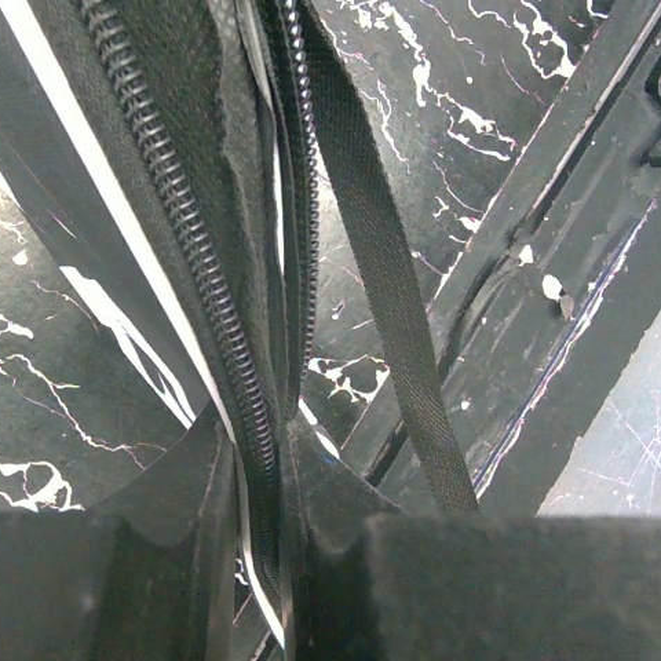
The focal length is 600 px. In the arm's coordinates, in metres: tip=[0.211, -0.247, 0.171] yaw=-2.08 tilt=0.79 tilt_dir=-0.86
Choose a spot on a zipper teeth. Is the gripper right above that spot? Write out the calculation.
Zipper teeth: pixel (108, 33)
Where the gripper would land: (159, 326)
Gap right in the image ~ -0.039 m
Gap up in the image ~ 0.065 m
Image right, in the arm's axes = (cos(yaw), sin(yaw)) = (cos(-2.08), sin(-2.08)) = (-0.487, -0.873)
Image up, in the arm's axes = (-sin(yaw), cos(yaw)) = (0.873, -0.487)
Move = gap right * image right + gap up * image up = -0.039 * (-0.487, -0.873) + 0.065 * (0.873, -0.487) = (0.076, 0.002) m
Target = tip + move = (0.211, -0.247) + (0.076, 0.002) = (0.287, -0.245) m
Length of the move = sqrt(0.076**2 + 0.002**2) = 0.076 m
Lined up (within 0.02 m)? 0.076 >= 0.02, so no
